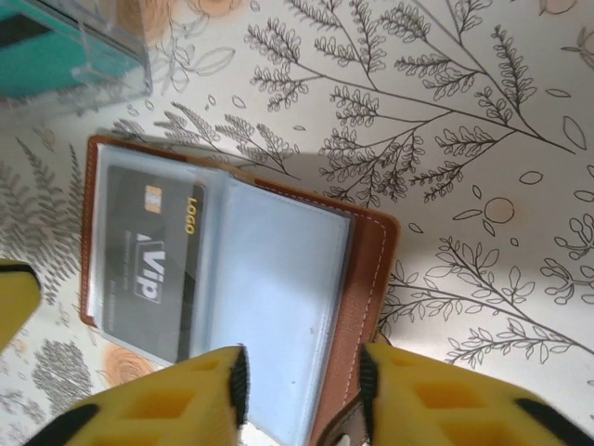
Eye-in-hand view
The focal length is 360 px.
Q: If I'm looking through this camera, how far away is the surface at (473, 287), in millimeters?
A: Roughly 128 millimeters from the viewpoint.
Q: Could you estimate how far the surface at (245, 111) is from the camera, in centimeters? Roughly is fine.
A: I'd estimate 15 centimeters.
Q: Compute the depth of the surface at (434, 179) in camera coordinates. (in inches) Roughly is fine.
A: Around 5 inches.
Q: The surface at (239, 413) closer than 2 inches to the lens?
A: No.
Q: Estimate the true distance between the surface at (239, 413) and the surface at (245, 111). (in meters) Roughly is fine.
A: Around 0.11 meters, point to point.
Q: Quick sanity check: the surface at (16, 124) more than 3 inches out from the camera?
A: Yes.
